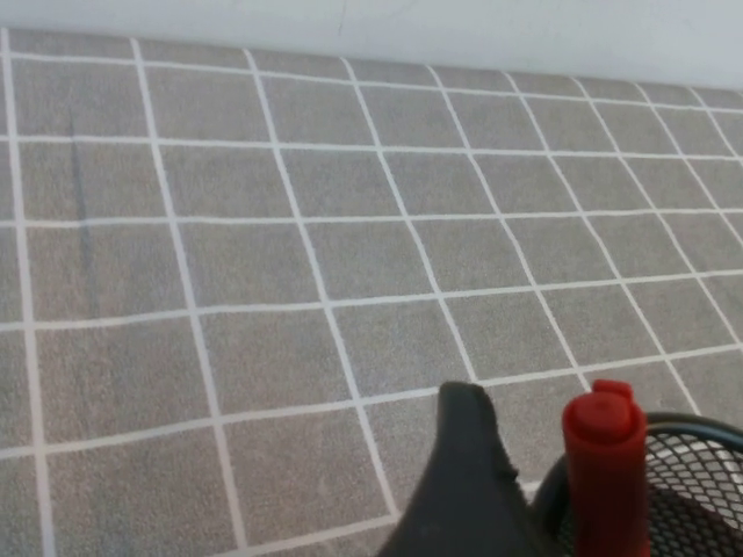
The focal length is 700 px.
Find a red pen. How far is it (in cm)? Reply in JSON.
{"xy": [603, 464], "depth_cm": 10.7}
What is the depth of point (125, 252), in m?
0.242
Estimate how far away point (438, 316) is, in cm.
26.7
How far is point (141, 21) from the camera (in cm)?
30.3
